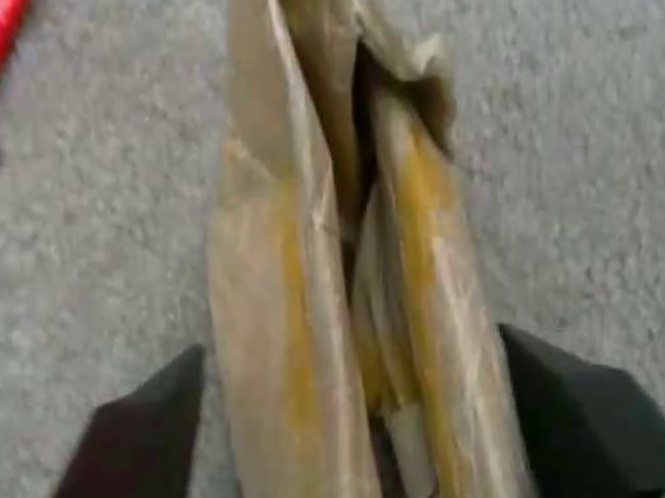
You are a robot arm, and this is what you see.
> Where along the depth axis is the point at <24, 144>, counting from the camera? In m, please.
0.186 m
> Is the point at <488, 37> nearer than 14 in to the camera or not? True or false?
true
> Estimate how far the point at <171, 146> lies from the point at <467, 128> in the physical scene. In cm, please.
8.5 cm
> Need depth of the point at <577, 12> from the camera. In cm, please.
19.6 cm
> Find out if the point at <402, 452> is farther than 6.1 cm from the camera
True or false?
true
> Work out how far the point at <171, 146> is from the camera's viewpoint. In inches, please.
7.2 in
